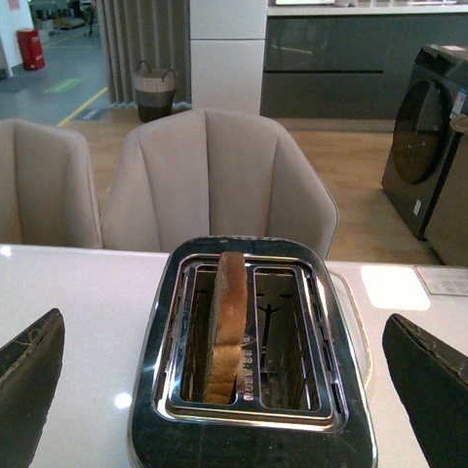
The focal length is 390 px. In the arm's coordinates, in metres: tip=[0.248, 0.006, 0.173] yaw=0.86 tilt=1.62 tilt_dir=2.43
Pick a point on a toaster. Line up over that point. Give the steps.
Toaster: pixel (254, 345)
Going straight down, the gripper lands: below the picture
Error right in the picture: about 0.036 m
Error up in the picture: about 0.139 m
Picture right, in the arm's axes = (cos(yaw), sin(yaw)) = (cos(0.86), sin(0.86)) = (0.652, 0.758)
Picture up, in the arm's axes = (-sin(yaw), cos(yaw)) = (-0.758, 0.652)
Move = error right * picture right + error up * picture up = 0.036 * (0.652, 0.758) + 0.139 * (-0.758, 0.652) = (-0.082, 0.118) m
New position = tip + move = (0.248, 0.006) + (-0.082, 0.118) = (0.166, 0.124) m
Length of the move = sqrt((-0.082)^2 + 0.118^2) = 0.144 m
Lined up before the move (within 0.02 m)? 0.144 >= 0.02, so no
